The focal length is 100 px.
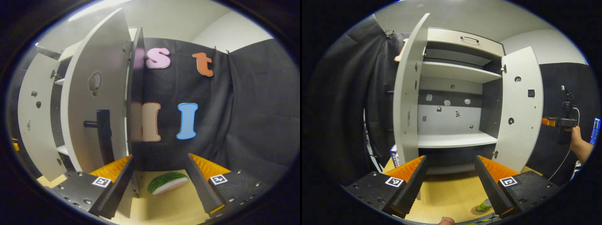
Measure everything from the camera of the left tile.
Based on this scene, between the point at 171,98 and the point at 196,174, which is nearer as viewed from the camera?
the point at 196,174

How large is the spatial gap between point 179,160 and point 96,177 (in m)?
0.78

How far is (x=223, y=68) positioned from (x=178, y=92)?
21.13 inches

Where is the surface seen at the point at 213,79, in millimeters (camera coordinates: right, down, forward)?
(504, -311, 645)

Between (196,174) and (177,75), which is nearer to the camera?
(196,174)

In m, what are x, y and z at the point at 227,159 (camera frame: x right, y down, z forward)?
(0.682, 0.476, 0.598)

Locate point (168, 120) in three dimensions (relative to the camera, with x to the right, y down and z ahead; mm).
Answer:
(124, 59, 670)

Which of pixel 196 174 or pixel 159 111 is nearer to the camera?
pixel 196 174

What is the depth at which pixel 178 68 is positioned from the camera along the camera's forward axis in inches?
25.37

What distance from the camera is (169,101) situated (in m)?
0.66

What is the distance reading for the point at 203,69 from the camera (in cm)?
64.1

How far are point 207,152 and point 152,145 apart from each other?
487 millimetres

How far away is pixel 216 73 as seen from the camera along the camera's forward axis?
0.64 metres

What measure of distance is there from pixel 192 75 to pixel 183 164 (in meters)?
0.81

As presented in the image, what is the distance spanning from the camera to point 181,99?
658 mm

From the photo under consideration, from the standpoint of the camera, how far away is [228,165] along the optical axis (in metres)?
0.55

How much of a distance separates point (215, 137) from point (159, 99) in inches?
22.68

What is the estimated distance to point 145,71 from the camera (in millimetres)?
650

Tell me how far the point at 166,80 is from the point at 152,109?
0.24 m

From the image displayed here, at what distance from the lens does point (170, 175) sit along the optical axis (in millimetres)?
557

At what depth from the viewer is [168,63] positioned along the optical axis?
642mm
